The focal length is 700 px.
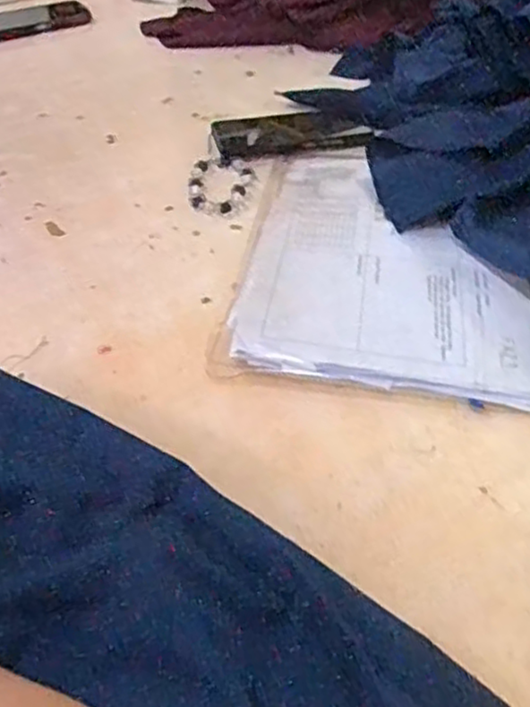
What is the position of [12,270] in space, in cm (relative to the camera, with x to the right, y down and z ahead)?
(-21.6, -7.2, 60.0)

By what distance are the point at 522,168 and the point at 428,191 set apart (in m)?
0.08

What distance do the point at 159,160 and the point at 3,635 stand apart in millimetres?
512

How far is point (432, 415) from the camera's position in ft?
1.52

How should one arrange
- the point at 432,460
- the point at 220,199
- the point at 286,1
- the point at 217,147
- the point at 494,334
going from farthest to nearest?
the point at 286,1, the point at 217,147, the point at 220,199, the point at 494,334, the point at 432,460

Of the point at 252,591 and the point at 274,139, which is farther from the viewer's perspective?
the point at 274,139

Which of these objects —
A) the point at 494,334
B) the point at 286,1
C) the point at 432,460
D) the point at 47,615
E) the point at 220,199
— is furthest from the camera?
the point at 286,1

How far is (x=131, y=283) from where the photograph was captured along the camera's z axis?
57.9cm

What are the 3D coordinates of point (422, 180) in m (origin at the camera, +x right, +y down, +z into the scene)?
(0.139, -0.153, 0.619)

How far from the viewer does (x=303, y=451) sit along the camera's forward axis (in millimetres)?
451

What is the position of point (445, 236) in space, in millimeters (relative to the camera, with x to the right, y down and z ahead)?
(152, -99, 588)

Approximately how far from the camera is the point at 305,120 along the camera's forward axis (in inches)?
30.49

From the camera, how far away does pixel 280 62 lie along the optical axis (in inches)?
35.50

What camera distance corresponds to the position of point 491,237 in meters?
0.57

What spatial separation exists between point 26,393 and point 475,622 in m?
0.30

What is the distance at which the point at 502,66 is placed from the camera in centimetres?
66.9

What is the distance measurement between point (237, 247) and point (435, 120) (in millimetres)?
259

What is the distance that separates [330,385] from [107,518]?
0.555 ft

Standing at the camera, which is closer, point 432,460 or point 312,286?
point 432,460

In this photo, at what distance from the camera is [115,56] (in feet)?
3.11

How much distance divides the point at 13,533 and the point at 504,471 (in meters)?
0.29

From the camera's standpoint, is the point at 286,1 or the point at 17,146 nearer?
the point at 17,146

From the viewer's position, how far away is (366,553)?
1.321ft
